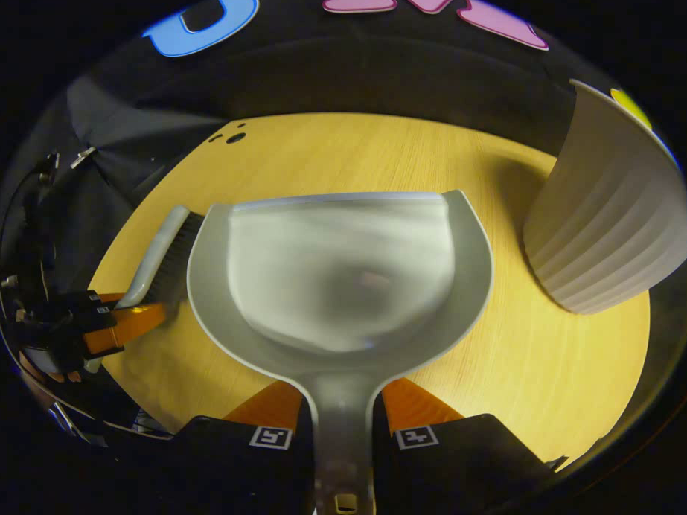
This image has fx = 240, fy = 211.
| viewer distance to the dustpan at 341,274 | 174mm |
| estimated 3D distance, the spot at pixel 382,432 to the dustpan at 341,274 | 124mm |
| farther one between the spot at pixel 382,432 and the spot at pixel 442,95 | the spot at pixel 442,95 |
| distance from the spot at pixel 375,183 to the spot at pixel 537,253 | 234mm |
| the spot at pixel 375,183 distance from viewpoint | 317mm |
